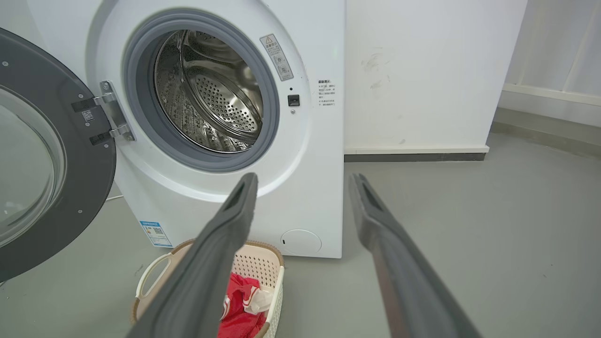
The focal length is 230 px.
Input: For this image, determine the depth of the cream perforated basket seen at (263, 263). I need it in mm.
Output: 606 mm.
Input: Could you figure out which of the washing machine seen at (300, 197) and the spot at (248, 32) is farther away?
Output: That would be the washing machine seen at (300, 197).
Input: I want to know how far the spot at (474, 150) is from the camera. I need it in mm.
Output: Roughly 1040 mm.
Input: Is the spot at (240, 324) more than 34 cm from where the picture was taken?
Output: yes
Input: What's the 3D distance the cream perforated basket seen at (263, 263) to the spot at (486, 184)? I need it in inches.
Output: Somewhere around 36.6 in.
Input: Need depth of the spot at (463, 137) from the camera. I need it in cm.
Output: Around 102.7 cm.
